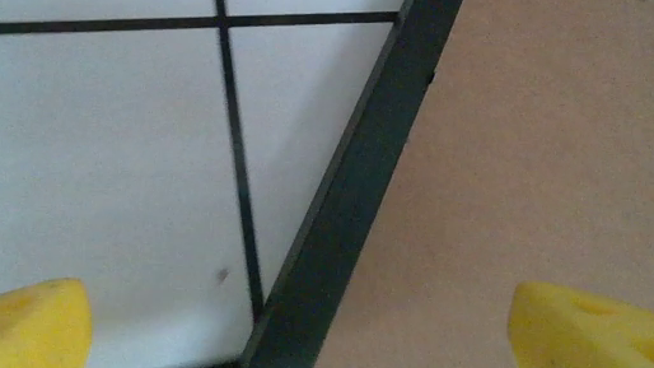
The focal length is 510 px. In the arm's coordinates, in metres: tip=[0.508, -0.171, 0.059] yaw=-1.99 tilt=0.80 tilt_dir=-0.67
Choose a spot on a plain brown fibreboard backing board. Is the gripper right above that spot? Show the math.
Plain brown fibreboard backing board: at (551, 164)
Spot straight below the gripper: (253, 298)
Error right in the picture: about 0.103 m
Error up in the picture: about 0.042 m
Picture right, in the arm's axes = (cos(yaw), sin(yaw)) = (cos(-1.99), sin(-1.99)) = (-0.407, -0.913)
Picture up, in the arm's axes = (-sin(yaw), cos(yaw)) = (0.913, -0.407)
Move = error right * picture right + error up * picture up = 0.103 * (-0.407, -0.913) + 0.042 * (0.913, -0.407) = (-0.004, -0.111) m
Goal = tip + move = (0.508, -0.171) + (-0.004, -0.111) = (0.504, -0.282) m
Distance to move = sqrt((-0.004)^2 + (-0.111)^2) = 0.111 m
Lined up (within 0.02 m)? 0.111 >= 0.02, so no
